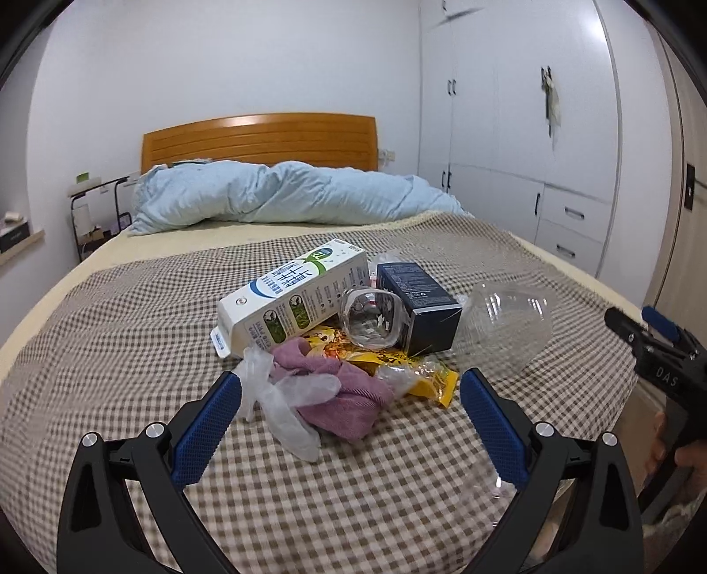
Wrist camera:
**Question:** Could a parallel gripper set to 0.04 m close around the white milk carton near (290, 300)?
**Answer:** no

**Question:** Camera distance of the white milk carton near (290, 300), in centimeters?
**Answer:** Looks like 31.8 cm.

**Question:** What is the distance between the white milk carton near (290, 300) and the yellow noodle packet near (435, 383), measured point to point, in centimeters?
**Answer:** Around 19.0 cm.

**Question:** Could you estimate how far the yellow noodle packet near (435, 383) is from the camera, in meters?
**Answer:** 0.264 m or so.

